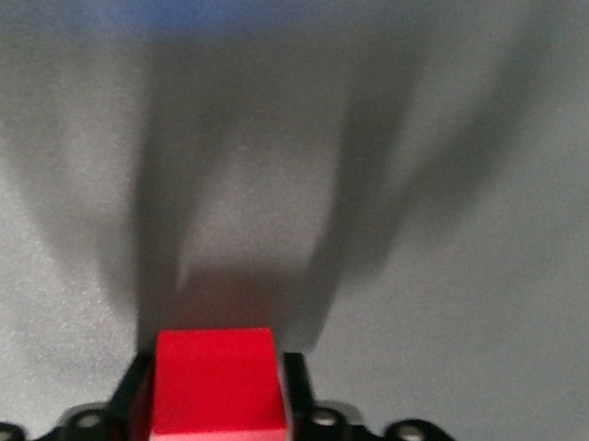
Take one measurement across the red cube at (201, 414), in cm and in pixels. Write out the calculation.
Physical size ≈ 3.4 cm
Endpoints: (154, 416), (284, 412)
Apparent size = √((284 − 154)² + (416 − 412)²) = 130 px
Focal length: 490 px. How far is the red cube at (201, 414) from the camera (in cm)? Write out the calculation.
Distance from the camera = focal length × physical size / apparent size = 490 × 3.4 / 130 = 12.8 cm
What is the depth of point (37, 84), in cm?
10.4
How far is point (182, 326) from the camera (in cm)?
14.9
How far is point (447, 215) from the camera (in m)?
0.134
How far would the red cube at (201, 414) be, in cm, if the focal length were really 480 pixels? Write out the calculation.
Distance from the camera = focal length × physical size / apparent size = 480 × 3.4 / 130 = 12.6 cm
